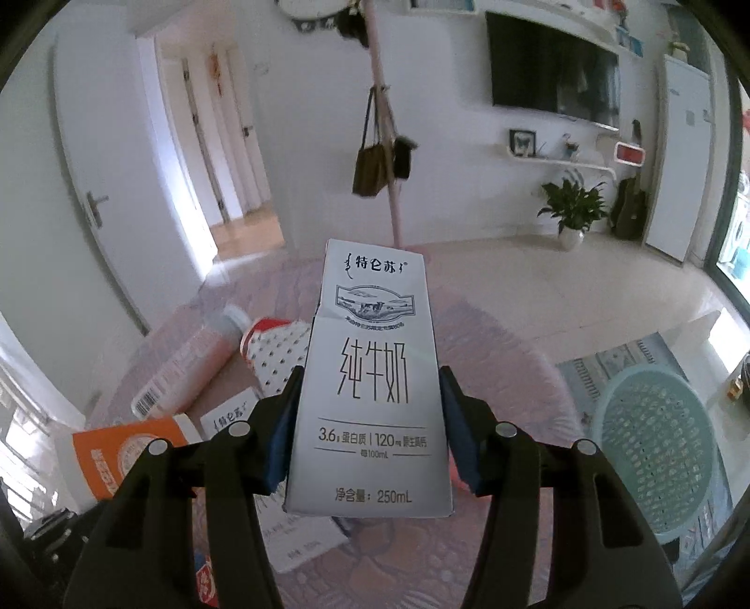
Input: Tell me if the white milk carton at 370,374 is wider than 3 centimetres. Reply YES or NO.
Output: YES
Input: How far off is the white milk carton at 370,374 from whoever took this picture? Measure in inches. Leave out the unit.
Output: 4
